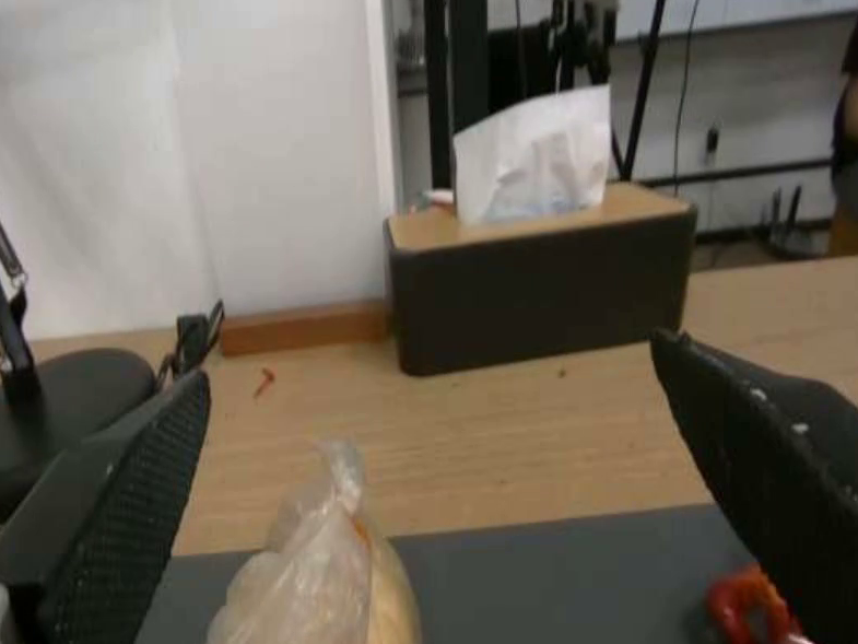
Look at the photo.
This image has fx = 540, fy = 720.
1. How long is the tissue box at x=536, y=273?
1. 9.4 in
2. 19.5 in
1. 9.4 in
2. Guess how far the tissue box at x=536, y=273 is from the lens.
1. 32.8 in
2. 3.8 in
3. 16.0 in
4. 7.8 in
3. 16.0 in
